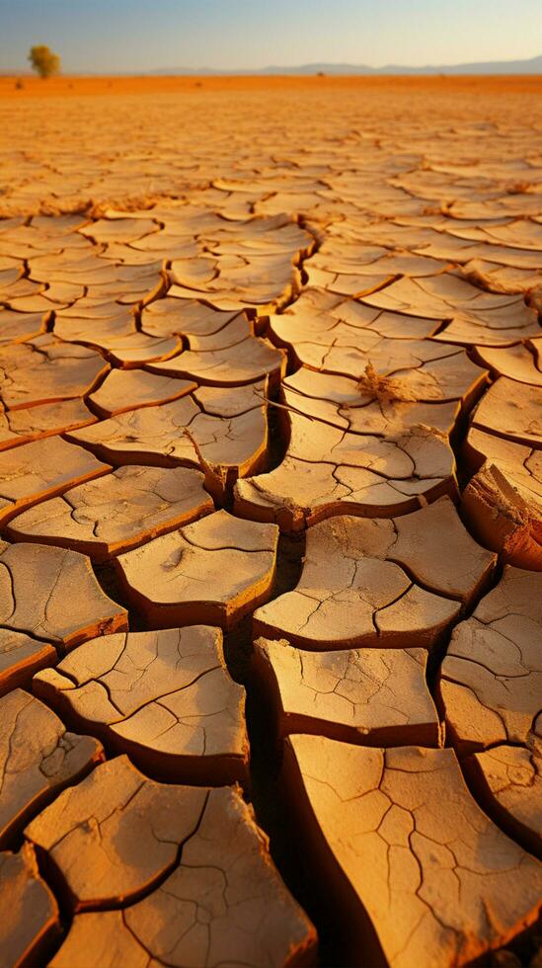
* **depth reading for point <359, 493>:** 146 centimeters
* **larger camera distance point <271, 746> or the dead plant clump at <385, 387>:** the dead plant clump at <385, 387>
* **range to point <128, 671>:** 115 centimeters
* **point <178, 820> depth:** 98 centimeters
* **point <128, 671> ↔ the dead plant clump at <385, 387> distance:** 87 centimeters
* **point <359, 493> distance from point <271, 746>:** 52 centimeters
